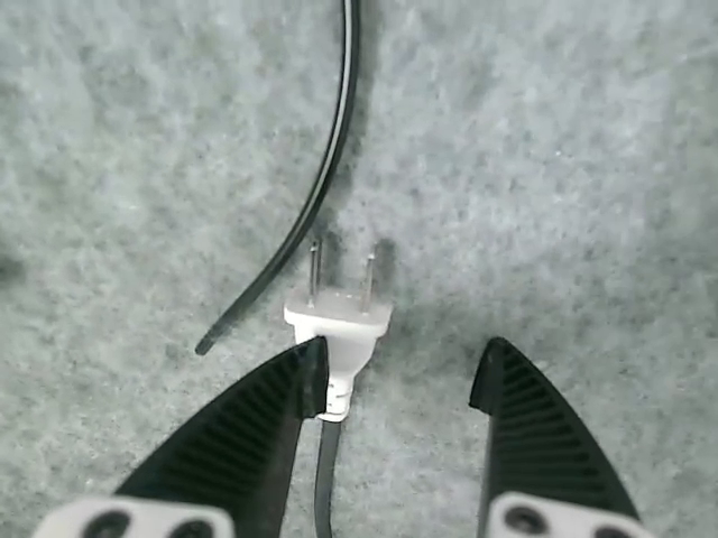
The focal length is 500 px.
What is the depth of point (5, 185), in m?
0.12
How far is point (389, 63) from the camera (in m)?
0.10
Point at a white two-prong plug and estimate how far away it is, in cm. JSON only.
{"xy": [350, 318], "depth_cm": 11.6}
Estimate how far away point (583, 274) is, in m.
0.11
